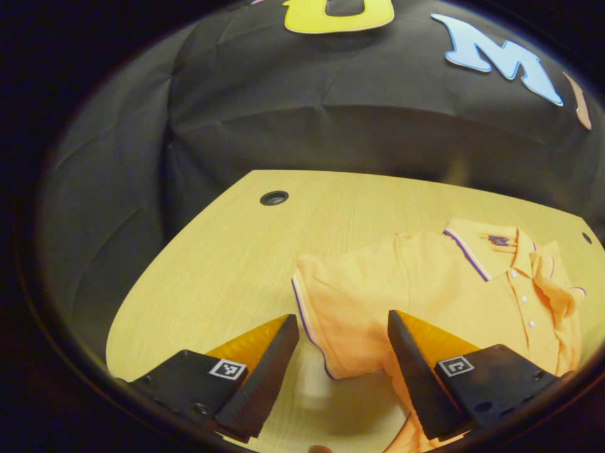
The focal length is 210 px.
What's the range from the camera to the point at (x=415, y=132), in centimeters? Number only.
36
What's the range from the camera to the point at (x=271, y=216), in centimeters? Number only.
35
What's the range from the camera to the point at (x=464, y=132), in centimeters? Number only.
30
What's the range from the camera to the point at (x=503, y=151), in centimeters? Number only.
27
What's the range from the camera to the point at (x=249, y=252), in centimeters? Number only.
28
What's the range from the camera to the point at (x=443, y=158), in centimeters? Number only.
36
